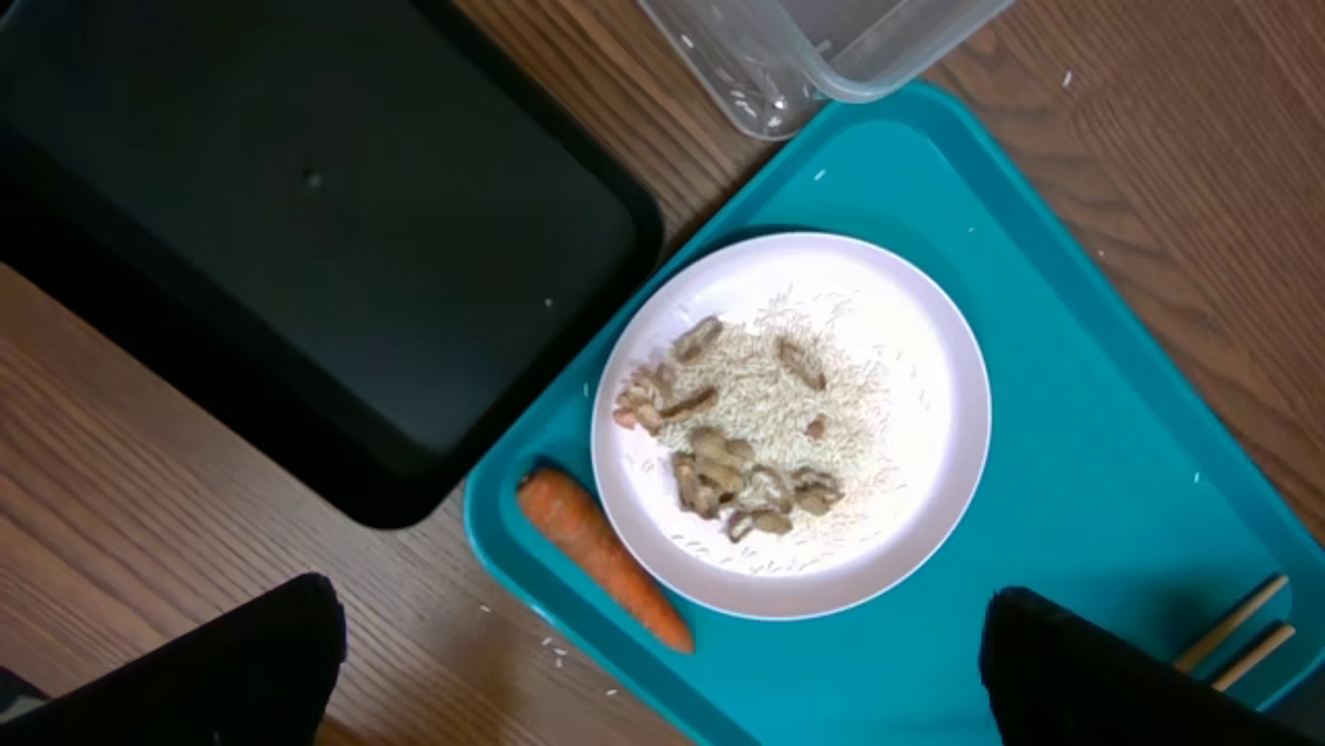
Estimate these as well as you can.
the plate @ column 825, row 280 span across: 0.19 m
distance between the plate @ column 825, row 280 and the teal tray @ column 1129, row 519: 0.22 m
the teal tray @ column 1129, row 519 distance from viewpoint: 0.35 m
